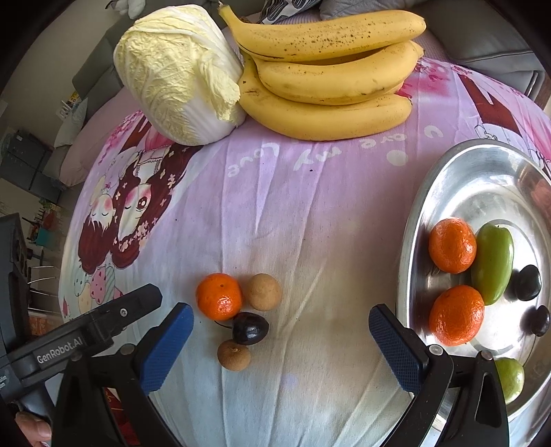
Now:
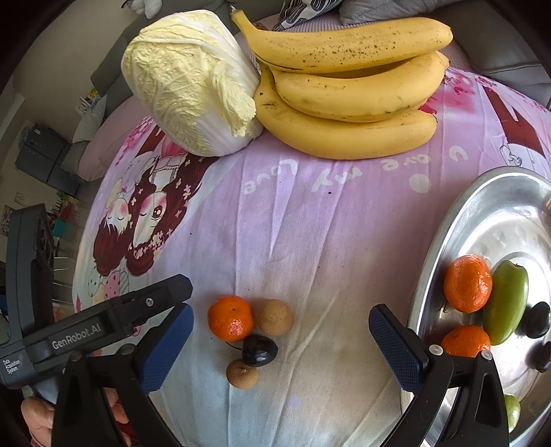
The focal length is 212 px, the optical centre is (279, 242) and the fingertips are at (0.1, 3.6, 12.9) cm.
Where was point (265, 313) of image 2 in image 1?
[254, 286]
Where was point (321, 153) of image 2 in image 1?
[302, 135]
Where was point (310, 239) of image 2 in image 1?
[294, 214]
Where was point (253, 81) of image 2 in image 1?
[237, 71]
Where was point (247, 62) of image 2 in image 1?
[231, 53]
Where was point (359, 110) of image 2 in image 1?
[336, 93]
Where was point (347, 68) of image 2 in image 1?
[325, 56]
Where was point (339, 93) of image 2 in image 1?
[317, 78]
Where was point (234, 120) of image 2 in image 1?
[219, 104]
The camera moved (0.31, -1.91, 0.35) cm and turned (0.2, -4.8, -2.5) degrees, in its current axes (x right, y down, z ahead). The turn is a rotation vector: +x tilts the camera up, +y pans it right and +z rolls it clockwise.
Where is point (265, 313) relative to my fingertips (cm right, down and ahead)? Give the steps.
Match in image 1: (254, 286)
Lens distortion: too large to triangulate
Depth by eye ≈ 14.2 cm
Right of the camera ≈ -1.0 cm
Down from the camera ≈ 5.0 cm
Offset = (right, down, depth) - fingertips = (-1.0, 5.0, 14.2) - (0.1, 3.6, 12.9) = (-1.1, 1.4, 1.3) cm
Between the fingers? maybe
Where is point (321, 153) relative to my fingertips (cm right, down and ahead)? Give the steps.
Match in image 1: (302, 135)
Lens distortion: too large to triangulate
Depth by eye ≈ 17.1 cm
Right of the camera ≈ 3.7 cm
Down from the camera ≈ -7.8 cm
Offset = (right, down, depth) - fingertips = (3.7, -7.8, 17.1) - (0.1, 3.6, 12.9) = (3.6, -11.4, 4.2) cm
Between the fingers? no
